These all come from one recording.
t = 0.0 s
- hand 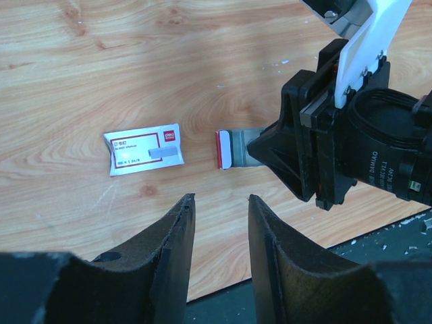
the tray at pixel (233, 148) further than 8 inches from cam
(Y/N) Y
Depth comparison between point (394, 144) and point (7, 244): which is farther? point (7, 244)
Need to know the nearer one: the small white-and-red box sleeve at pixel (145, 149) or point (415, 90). the small white-and-red box sleeve at pixel (145, 149)
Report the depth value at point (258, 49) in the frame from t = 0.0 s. about 12.1 inches
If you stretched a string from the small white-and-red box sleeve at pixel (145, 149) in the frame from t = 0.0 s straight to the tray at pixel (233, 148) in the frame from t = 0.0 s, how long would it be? about 3.4 inches
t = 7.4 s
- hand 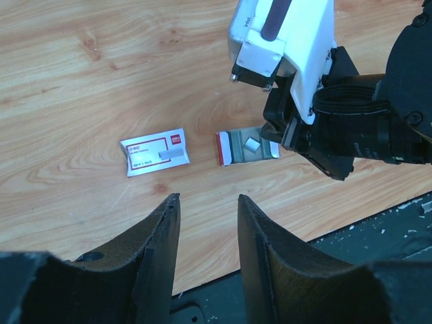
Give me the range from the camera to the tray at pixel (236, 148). about 13.2 inches
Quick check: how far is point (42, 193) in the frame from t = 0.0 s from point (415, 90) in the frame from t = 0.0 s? about 16.9 inches
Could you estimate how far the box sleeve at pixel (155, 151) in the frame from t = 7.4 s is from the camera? about 12.1 inches
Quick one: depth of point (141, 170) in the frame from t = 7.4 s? about 12.0 inches
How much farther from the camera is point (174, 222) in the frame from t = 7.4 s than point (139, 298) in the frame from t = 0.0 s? 2.5 inches
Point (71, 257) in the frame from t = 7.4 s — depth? about 11.7 inches
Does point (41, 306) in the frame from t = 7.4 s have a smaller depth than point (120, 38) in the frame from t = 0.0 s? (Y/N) Y
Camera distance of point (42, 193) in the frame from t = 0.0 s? about 10.2 inches
